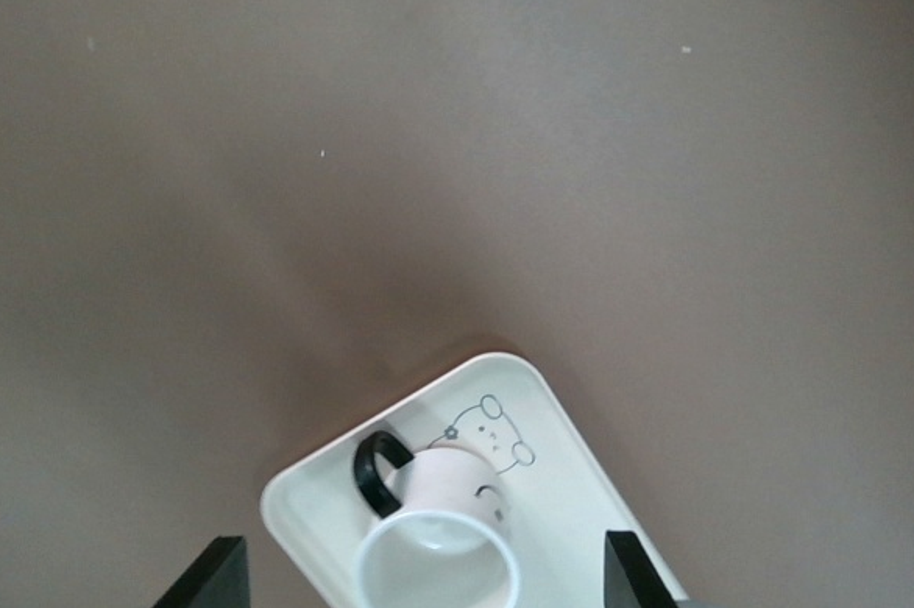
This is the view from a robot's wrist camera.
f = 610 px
If the gripper visits the handle and then comes home, is the outward part of the trip rightward as seen from the wrist camera?

No

If the items were listed from top to bottom as they appear in the image, would the handle come before the white cup?

Yes

Viewing this photo on a small screen that starts at the top and scrolls down, which of the handle or the white cup comes into view first?

The handle

